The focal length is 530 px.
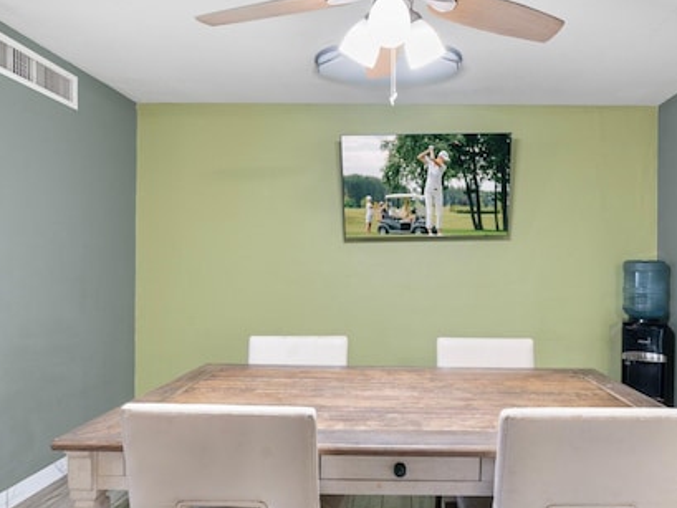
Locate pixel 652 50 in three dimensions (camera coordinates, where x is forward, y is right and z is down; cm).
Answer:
(284, 178, -115)

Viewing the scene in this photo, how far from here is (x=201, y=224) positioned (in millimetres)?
4157

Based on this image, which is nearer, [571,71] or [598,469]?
[598,469]

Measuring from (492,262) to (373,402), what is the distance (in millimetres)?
2389

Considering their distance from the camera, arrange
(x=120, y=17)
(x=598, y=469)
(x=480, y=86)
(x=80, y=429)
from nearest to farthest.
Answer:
1. (x=598, y=469)
2. (x=80, y=429)
3. (x=120, y=17)
4. (x=480, y=86)

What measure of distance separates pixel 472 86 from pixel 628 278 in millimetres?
1743

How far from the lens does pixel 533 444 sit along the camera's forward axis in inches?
46.1

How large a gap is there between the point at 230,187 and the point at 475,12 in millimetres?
2616

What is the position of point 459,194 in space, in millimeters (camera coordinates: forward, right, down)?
(3813, 899, -435)

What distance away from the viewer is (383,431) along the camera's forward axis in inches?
57.4

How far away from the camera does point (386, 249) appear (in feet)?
13.0

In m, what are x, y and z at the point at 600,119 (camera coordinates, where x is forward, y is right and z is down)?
(3.81, 1.97, -1.01)

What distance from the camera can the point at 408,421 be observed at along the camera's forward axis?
155 centimetres

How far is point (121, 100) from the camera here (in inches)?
160

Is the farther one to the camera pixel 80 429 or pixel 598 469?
pixel 80 429

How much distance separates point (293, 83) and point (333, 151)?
59 cm

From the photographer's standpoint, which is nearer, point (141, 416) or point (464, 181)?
point (141, 416)

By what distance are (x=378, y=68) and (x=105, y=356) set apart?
2.70m

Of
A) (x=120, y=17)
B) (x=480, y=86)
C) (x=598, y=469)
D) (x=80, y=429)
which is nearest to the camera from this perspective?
(x=598, y=469)

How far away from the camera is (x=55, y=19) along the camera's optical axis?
2902 mm

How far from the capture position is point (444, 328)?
12.8ft

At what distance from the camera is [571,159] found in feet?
12.6

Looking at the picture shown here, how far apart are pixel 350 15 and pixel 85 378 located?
277 centimetres
